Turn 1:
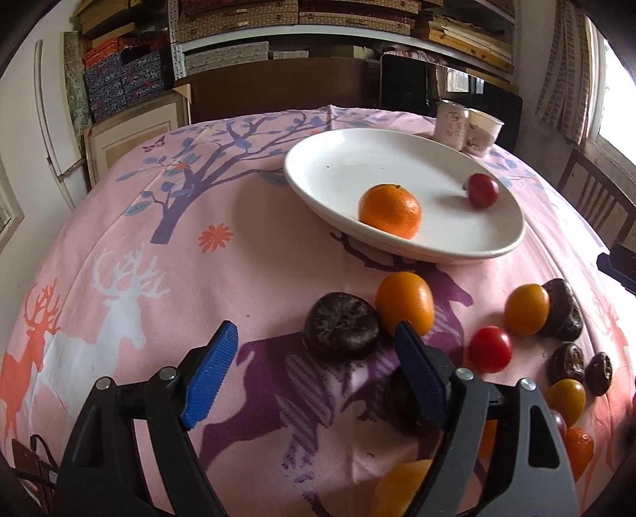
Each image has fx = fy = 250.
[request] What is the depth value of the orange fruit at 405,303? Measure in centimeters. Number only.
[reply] 11.9
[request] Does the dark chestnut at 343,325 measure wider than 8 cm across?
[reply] nope
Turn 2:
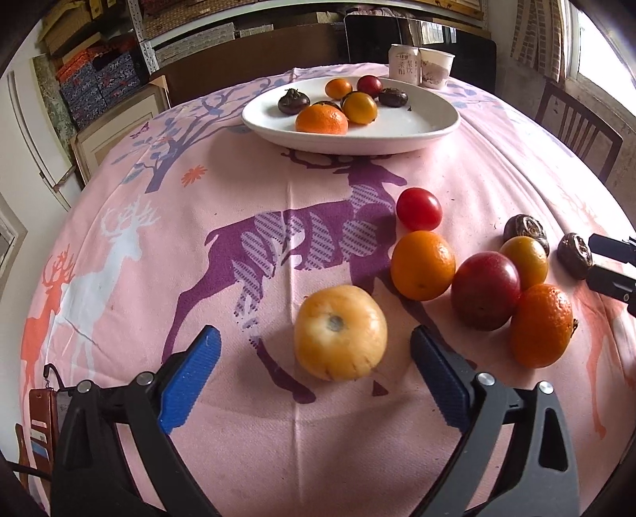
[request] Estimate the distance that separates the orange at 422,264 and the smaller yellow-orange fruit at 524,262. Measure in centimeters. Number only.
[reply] 6.6
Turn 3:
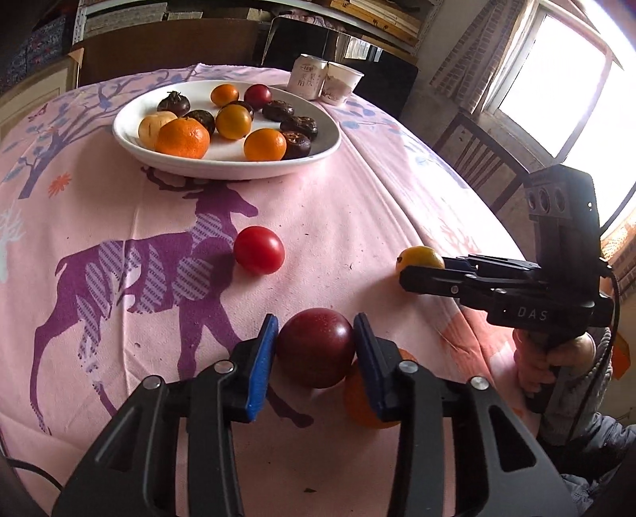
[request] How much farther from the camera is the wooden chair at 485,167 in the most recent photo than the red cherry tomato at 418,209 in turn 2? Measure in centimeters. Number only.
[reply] 56.6
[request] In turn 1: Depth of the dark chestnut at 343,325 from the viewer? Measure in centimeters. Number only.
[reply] 12.1
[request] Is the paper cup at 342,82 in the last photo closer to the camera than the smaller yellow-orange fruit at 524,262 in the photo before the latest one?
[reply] nope
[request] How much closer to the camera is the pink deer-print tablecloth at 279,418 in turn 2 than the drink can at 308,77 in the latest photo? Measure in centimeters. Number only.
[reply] 25.7
